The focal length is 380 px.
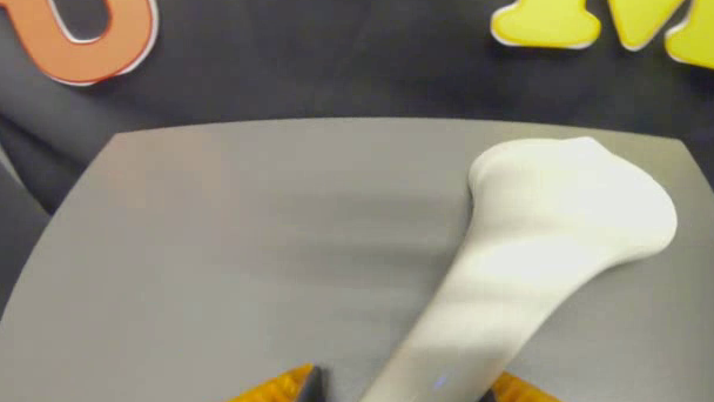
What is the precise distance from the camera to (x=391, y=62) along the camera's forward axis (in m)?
0.39

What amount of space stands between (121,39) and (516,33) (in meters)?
0.46

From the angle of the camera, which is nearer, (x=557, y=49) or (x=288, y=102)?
(x=557, y=49)

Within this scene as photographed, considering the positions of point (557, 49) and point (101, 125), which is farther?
point (101, 125)

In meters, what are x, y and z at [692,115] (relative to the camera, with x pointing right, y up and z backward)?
(0.482, 0.157, -0.374)

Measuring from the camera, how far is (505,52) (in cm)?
35.9

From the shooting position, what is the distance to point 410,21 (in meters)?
0.34

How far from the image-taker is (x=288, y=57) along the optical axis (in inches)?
15.22

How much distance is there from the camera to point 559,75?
14.62 inches

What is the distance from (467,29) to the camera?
0.34m

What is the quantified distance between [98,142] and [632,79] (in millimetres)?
762

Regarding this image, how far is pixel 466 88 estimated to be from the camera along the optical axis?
0.41m

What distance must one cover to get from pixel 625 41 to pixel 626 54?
0.02 m

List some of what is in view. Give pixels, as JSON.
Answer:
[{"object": "white garment steamer", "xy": [531, 241]}]

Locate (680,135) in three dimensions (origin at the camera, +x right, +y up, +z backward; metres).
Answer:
(0.486, 0.127, -0.410)

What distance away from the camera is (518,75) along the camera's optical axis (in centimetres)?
38.1
